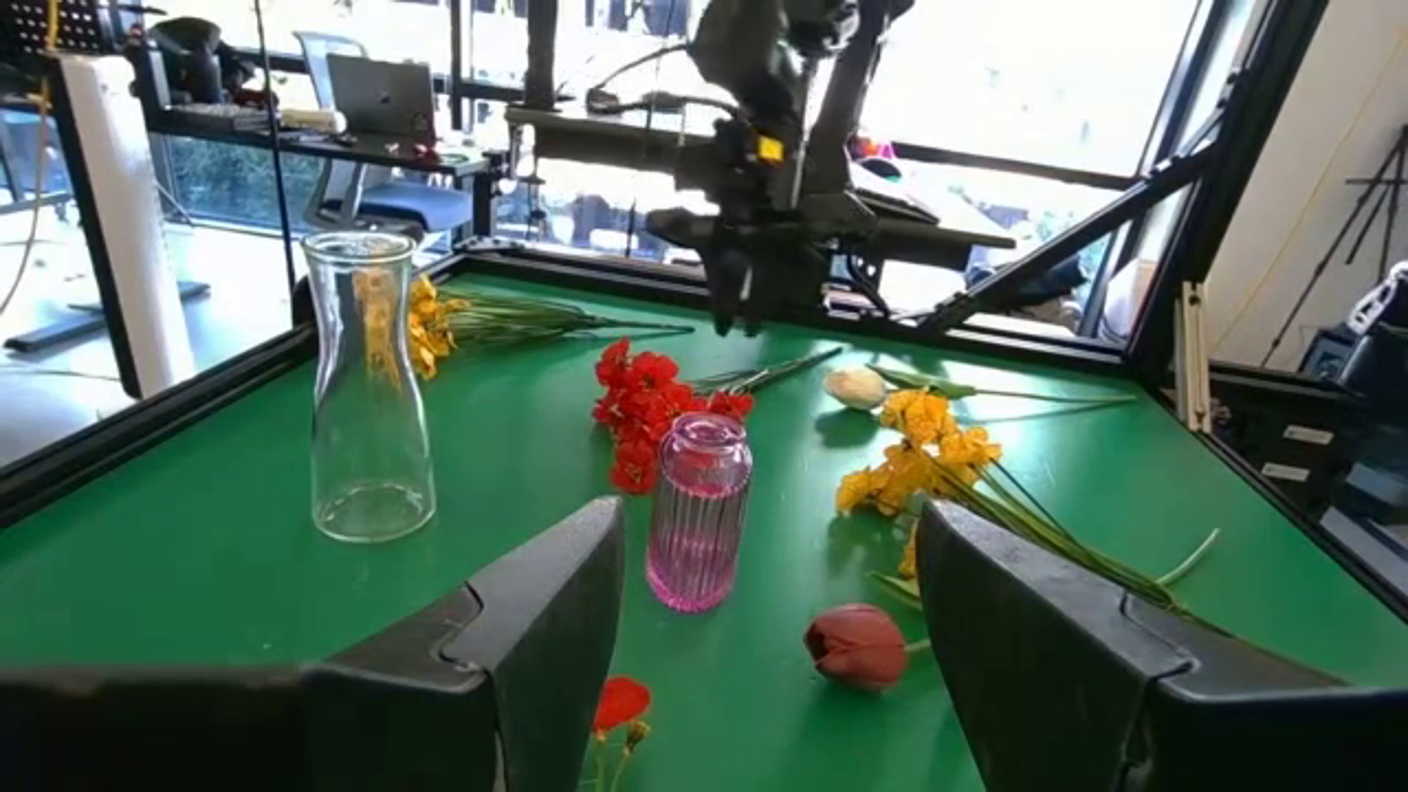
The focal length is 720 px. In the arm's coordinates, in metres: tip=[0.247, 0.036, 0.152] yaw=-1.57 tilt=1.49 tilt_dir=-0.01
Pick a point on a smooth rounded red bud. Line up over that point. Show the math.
Smooth rounded red bud: at (852, 639)
Spot straight below the gripper: below the picture
Gap right in the picture ≈ 0.069 m
Gap up in the picture ≈ 0.144 m
Picture right, in the arm's axes = (cos(yaw), sin(yaw)) = (cos(-1.57), sin(-1.57)) = (0.001, -1.000)
Picture up, in the arm's axes = (-sin(yaw), cos(yaw)) = (1.000, 0.001)
Move = gap right × picture right + gap up × picture up = 0.069 × (0.001, -1.000) + 0.144 × (1.000, 0.001) = (0.144, -0.069) m
Goal = tip + move = (0.247, 0.036) + (0.144, -0.069) = (0.391, -0.033) m
Distance to move = √(0.144² + (-0.069)²) = 0.160 m
Lined up before the move (within 0.02 m)? 0.160 ≥ 0.02, so no
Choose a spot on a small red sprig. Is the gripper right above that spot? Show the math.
Small red sprig: at (647, 399)
Spot straight below the gripper: below the picture
Gap right in the picture ≈ -0.035 m
Gap up in the picture ≈ 0.300 m
Picture right, in the arm's axes = (cos(yaw), sin(yaw)) = (cos(-1.57), sin(-1.57)) = (0.001, -1.000)
Picture up, in the arm's axes = (-sin(yaw), cos(yaw)) = (1.000, 0.001)
Move = gap right × picture right + gap up × picture up = -0.035 × (0.001, -1.000) + 0.300 × (1.000, 0.001) = (0.300, 0.035) m
Goal = tip + move = (0.247, 0.036) + (0.300, 0.035) = (0.547, 0.071) m
Distance to move = √(0.300² + 0.035²) = 0.302 m
Lined up (within 0.02 m)? 0.302 ≥ 0.02, so no
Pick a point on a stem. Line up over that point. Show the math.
Stem: at (1171, 579)
Spot straight below the gripper: below the picture
Gap right in the picture ≈ 0.281 m
Gap up in the picture ≈ 0.242 m
Picture right, in the arm's axes = (cos(yaw), sin(yaw)) = (cos(-1.57), sin(-1.57)) = (0.001, -1.000)
Picture up, in the arm's axes = (-sin(yaw), cos(yaw)) = (1.000, 0.001)
Move = gap right × picture right + gap up × picture up = 0.281 × (0.001, -1.000) + 0.242 × (1.000, 0.001) = (0.242, -0.281) m
Goal = tip + move = (0.247, 0.036) + (0.242, -0.281) = (0.489, -0.245) m
Distance to move = √(0.242² + (-0.281)²) = 0.371 m
Lined up before the move (within 0.02 m)? 0.371 ≥ 0.02, so no
